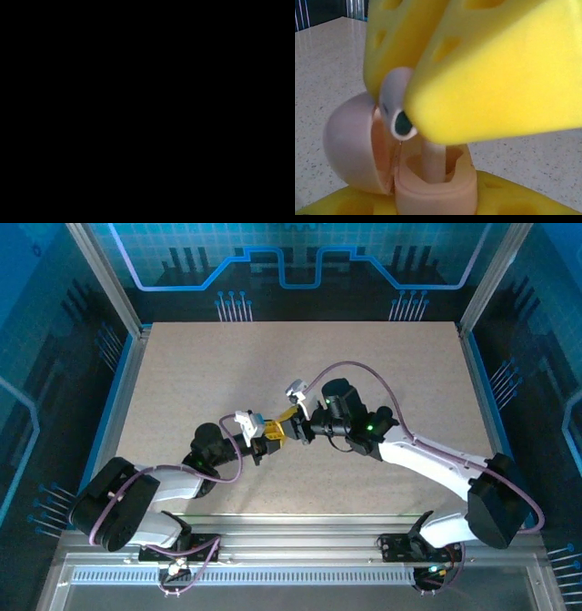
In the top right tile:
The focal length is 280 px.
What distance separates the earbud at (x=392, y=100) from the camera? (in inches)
2.2
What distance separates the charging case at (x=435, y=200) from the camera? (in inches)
2.4
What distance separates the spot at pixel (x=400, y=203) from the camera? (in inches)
2.5
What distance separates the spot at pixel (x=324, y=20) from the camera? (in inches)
29.5
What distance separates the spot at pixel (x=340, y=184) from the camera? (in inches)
11.9
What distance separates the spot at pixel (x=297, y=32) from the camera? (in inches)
26.2
